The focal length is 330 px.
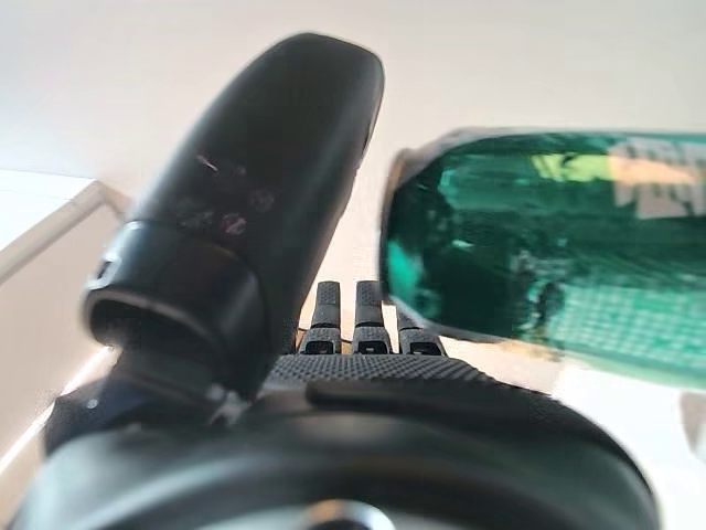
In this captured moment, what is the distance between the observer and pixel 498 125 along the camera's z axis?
0.920 ft

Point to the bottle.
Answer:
(552, 254)

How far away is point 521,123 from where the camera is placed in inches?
10.70
